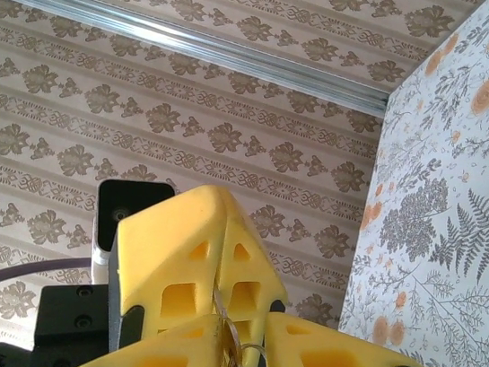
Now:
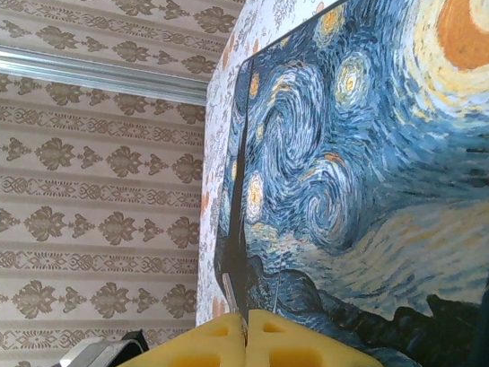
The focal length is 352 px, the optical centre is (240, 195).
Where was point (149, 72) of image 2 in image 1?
[328, 73]
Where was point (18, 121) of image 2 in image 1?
[199, 102]
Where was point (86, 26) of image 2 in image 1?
[287, 19]
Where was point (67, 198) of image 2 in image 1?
[227, 182]
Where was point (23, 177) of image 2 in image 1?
[193, 154]
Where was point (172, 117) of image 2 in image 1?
[340, 123]
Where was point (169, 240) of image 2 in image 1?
[314, 246]
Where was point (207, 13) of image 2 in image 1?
[422, 13]
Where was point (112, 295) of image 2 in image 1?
hidden
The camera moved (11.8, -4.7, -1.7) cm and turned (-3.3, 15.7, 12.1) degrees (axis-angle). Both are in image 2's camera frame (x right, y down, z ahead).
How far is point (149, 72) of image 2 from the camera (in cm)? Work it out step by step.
Match in image 1: (328, 73)
Lens distortion: small
Corrected for the turn = (328, 73) rotated by (3.3, -15.7, -12.1) degrees = (202, 47)
Parallax in x = 202 - 149 = 53 px
Pixels from centre = 202 - 240 = -38 px
Depth = (focal length * move right - pixels from centre * move ahead) / parallax = (352 * 11.8 - (-38) * (-1.7)) / 53 = (4153.6 - 64.6) / 53 = 4089 / 53 = 77.2 cm
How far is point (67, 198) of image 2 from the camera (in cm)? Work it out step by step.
Match in image 1: (227, 182)
Lens distortion: small
Corrected for the turn = (227, 182) rotated by (3.3, -15.7, -12.1) degrees = (123, 174)
Parallax in x = 123 - 67 = 56 px
Pixels from centre = 123 - 240 = -117 px
Depth = (focal length * move right - pixels from centre * move ahead) / parallax = (352 * 11.8 - (-117) * (-1.7)) / 56 = (4153.6 - 198.9) / 56 = 3954.7 / 56 = 70.6 cm
